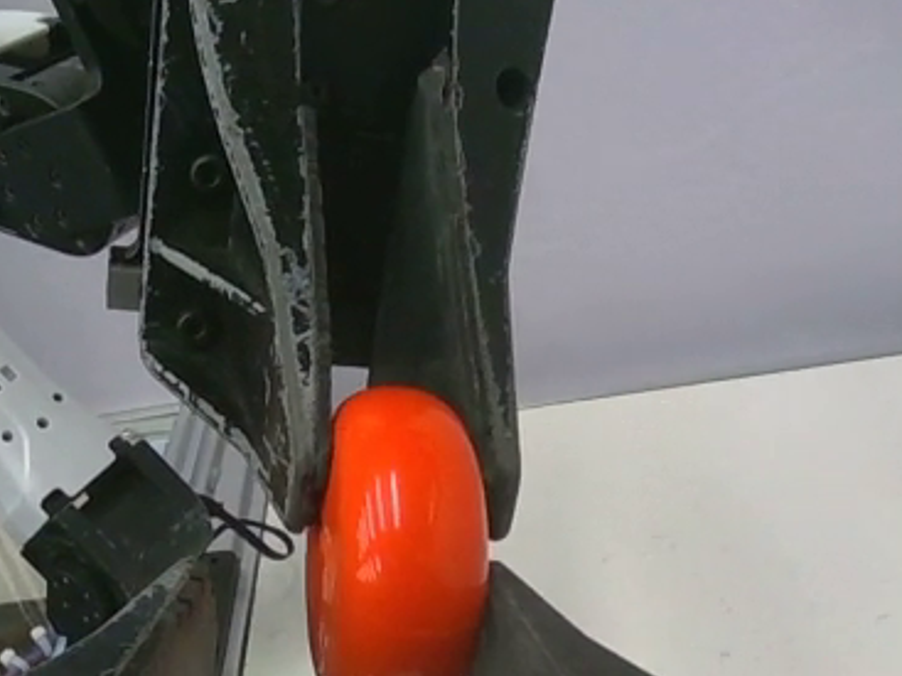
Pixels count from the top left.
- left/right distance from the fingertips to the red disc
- 0.008 m right
